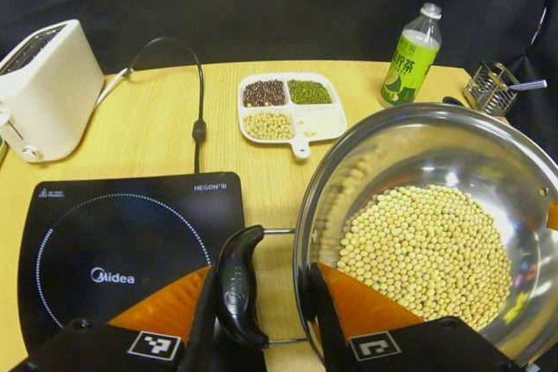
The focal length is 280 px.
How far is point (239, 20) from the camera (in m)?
0.516
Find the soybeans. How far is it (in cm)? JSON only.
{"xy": [428, 251], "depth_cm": 19.4}
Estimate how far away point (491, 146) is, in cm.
20.7
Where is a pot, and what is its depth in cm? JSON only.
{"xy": [502, 180], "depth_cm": 20.9}
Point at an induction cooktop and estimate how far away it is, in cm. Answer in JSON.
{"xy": [119, 242], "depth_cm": 21.7}
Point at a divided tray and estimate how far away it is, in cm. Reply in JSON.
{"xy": [319, 123], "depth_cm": 37.1}
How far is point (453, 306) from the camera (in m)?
0.156
